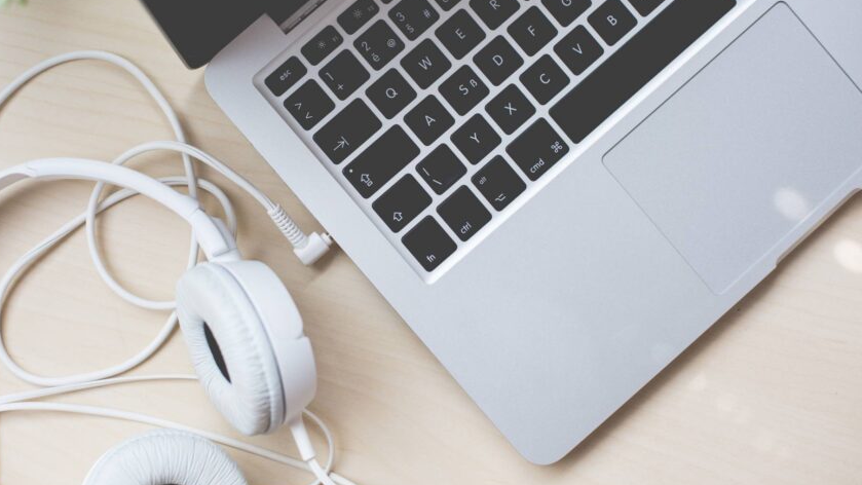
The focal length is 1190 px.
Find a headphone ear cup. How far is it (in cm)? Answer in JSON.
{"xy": [231, 346], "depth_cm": 46.1}
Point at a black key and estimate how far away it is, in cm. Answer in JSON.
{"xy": [643, 58], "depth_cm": 49.5}
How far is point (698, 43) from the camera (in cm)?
49.8
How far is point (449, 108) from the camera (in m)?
0.485
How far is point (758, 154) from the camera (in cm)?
50.1
